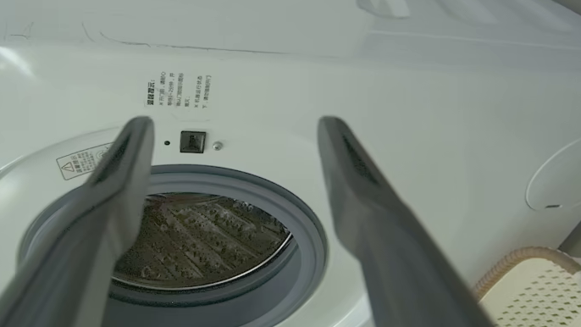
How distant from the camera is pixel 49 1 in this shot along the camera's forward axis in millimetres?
301

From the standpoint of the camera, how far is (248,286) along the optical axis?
65.4 cm

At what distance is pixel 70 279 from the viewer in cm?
7.1

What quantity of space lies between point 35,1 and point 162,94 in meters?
0.13

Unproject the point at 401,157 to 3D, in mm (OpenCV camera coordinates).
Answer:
(99, -7, 401)

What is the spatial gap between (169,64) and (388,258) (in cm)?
24.9

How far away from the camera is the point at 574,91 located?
39.5cm

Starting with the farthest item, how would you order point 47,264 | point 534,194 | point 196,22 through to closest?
point 534,194, point 196,22, point 47,264

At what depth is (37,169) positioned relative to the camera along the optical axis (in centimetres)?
34.8

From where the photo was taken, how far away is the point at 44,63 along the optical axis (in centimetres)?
26.7

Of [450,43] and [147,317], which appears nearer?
[450,43]

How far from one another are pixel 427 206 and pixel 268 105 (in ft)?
0.71

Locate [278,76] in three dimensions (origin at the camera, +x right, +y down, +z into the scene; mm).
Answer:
(-9, -67, 316)

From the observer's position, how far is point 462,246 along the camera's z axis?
519 mm

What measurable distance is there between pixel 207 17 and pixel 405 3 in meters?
0.24

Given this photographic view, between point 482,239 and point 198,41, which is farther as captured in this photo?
point 482,239

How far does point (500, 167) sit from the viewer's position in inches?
17.31

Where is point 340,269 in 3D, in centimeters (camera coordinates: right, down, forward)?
(5.9, 12.8, 54.6)

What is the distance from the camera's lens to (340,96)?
341mm

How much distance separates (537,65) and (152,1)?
0.34 metres

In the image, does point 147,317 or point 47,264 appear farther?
point 147,317

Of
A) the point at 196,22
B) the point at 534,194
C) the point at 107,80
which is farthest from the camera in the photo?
the point at 534,194
